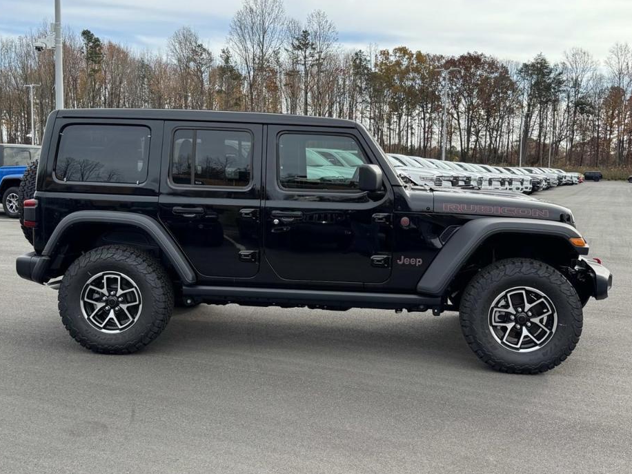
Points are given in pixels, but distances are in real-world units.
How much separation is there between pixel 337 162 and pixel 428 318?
7.55 feet

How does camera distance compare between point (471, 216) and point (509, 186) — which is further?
point (509, 186)

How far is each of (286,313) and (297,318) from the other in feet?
0.75

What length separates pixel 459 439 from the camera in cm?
361

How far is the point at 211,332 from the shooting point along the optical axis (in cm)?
579

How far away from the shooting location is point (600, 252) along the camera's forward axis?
11279 mm

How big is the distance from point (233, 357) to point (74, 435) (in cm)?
163

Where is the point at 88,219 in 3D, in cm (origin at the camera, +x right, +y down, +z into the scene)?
(-183, -15, 497)

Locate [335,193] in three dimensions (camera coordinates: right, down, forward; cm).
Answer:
(16, -35, 487)

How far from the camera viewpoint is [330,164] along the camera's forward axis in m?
5.01

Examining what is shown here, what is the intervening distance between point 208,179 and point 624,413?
11.3ft

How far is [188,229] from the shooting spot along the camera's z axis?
4991 mm

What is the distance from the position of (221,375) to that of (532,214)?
271cm

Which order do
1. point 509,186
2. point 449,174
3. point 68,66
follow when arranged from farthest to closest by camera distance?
1. point 68,66
2. point 509,186
3. point 449,174

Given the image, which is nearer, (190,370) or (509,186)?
(190,370)

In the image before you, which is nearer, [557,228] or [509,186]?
[557,228]

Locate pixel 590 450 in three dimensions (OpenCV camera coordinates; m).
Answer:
(1.56, 1.21, 3.49)

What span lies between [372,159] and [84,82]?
61484mm

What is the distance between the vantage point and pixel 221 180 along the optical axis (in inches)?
196

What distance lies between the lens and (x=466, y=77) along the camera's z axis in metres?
76.1

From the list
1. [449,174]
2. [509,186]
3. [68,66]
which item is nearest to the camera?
[449,174]

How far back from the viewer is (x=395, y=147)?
245 feet

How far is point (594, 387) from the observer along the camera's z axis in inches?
176
